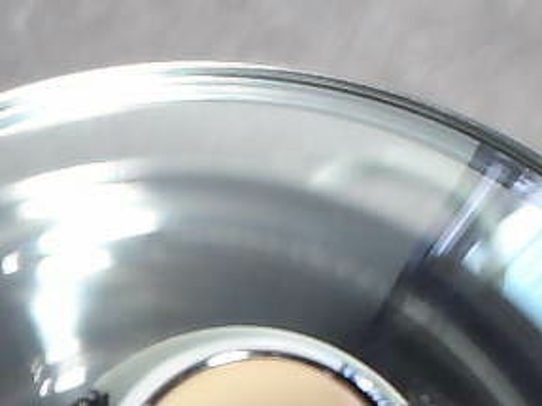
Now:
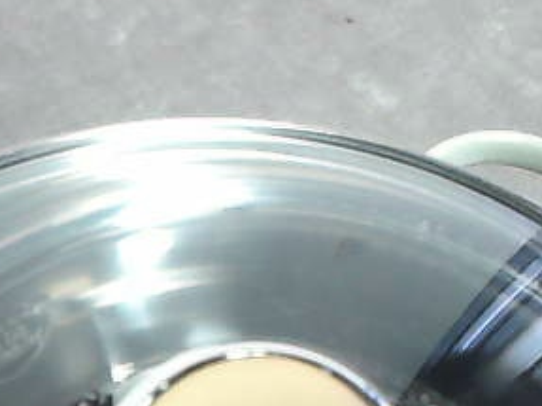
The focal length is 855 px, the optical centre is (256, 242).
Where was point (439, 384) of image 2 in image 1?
hidden
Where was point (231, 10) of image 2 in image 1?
out of view
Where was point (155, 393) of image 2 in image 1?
moved
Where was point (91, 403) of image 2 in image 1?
on the gripper
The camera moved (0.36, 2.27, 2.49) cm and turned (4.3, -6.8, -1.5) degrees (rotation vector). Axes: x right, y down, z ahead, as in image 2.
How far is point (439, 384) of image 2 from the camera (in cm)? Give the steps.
Same point in image 1: hidden, so can't triangulate
Estimated depth ≈ 19.6 cm
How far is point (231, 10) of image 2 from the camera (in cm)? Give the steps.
Same point in image 1: out of view, so can't triangulate
Estimated depth ≈ 46.8 cm
